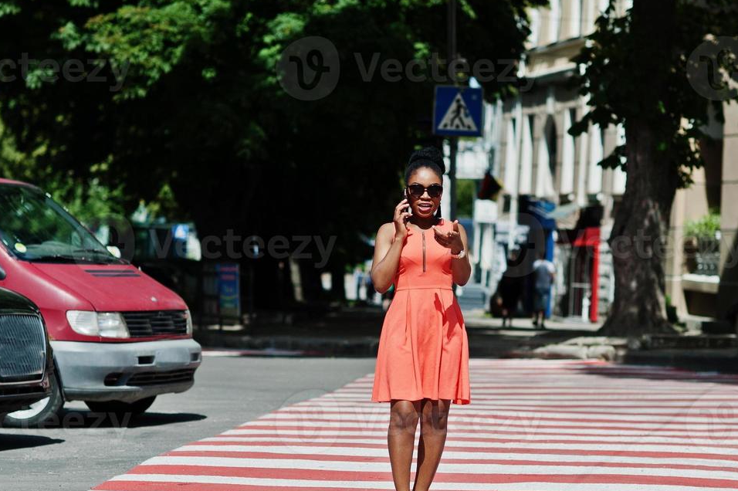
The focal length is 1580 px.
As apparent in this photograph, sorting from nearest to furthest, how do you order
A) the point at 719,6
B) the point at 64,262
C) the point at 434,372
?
the point at 434,372
the point at 64,262
the point at 719,6

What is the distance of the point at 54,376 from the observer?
1208cm

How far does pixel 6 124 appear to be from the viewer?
115 feet

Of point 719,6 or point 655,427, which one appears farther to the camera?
point 719,6

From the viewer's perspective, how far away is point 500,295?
38968 mm

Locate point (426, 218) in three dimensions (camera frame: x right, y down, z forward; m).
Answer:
(0.28, -0.13, 7.66)

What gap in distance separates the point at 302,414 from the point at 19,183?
128 inches

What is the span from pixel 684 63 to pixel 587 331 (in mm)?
5579

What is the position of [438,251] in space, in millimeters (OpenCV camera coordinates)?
(333, 28, 7611)

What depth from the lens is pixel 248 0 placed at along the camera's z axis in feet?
90.0

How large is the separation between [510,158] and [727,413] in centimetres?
3637

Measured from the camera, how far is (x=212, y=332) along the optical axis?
2783cm

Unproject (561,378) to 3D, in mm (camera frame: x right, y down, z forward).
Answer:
(2274, 1572, 18629)

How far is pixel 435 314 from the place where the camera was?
7.55m

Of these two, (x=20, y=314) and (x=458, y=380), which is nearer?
(x=458, y=380)

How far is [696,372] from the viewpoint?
1987 centimetres

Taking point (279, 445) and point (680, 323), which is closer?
point (279, 445)

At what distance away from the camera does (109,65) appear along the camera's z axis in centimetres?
2831

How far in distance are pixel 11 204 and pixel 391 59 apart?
14.3m

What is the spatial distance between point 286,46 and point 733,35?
7.35 metres

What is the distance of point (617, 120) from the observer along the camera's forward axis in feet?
78.2

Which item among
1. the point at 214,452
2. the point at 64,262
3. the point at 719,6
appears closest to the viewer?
the point at 214,452

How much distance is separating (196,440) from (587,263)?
30304 millimetres
